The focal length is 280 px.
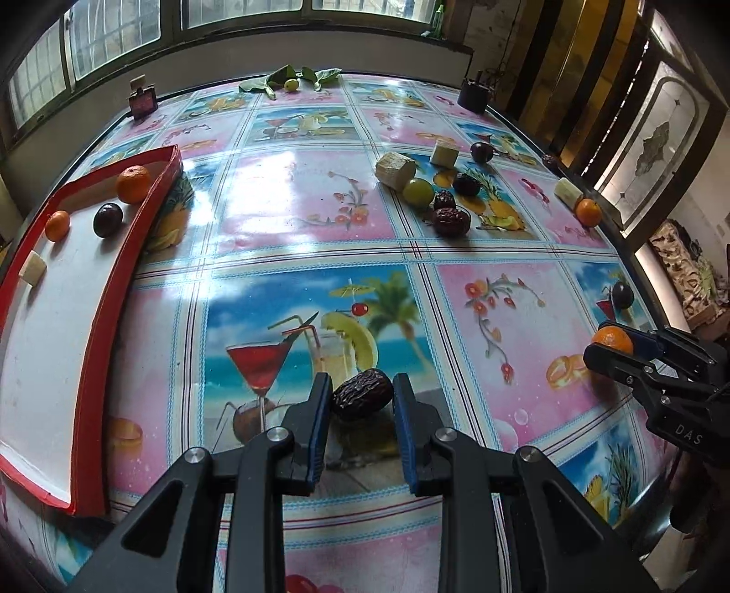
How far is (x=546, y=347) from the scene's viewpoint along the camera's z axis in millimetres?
163

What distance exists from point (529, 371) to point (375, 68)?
137.9 centimetres

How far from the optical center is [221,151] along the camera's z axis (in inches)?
9.33

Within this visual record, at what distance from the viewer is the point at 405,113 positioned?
1.115 feet

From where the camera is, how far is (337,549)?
3.57 inches

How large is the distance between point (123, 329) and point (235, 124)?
0.290 meters

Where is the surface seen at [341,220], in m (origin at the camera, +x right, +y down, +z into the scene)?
(-0.015, -0.064, 0.196)

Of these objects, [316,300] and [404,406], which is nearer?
[404,406]

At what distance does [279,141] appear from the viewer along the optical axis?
252 mm

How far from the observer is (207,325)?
0.143 metres

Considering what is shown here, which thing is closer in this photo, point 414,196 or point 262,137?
point 414,196

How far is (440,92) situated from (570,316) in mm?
532

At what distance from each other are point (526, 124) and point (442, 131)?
1182 mm

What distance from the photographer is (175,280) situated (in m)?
0.154

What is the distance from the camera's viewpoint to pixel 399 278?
0.575 ft

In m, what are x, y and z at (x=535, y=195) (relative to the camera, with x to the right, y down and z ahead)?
(0.206, -0.133, 0.268)

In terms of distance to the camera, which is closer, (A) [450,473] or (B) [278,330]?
(A) [450,473]
